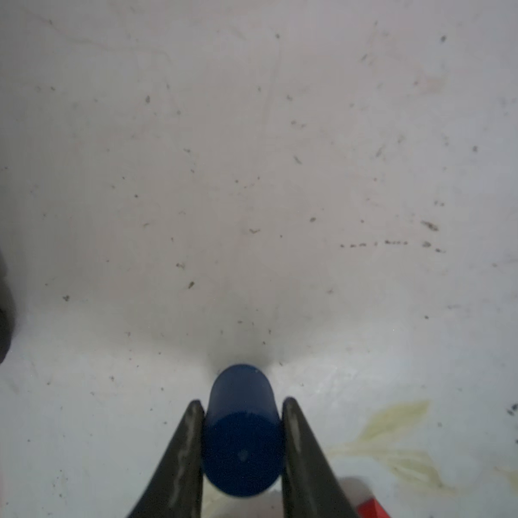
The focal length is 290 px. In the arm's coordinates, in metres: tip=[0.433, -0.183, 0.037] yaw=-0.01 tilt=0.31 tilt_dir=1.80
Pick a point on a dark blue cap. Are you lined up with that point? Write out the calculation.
Dark blue cap: pixel (241, 431)
Where the gripper would land: (242, 416)
Offset right in the picture ≈ 0.001 m
Offset up in the picture ≈ 0.007 m, after correcting for the viewing angle (in raw pixels, the point is below the landing spot)
Picture right, in the arm's axes = (cos(yaw), sin(yaw)) = (cos(-0.01), sin(-0.01)) = (1.000, -0.010)
Picture up, in the arm's axes = (-sin(yaw), cos(yaw)) = (0.010, 1.000)
Move = offset right × picture right + offset up × picture up = 0.001 × (1.000, -0.010) + 0.007 × (0.010, 1.000) = (0.001, 0.007) m
New position = tip + move = (0.433, -0.183) + (0.001, 0.007) = (0.434, -0.176) m
Length of the move = √(0.001² + 0.007²) = 0.007 m
Lined up (within 0.02 m)? 0.007 < 0.02, so yes
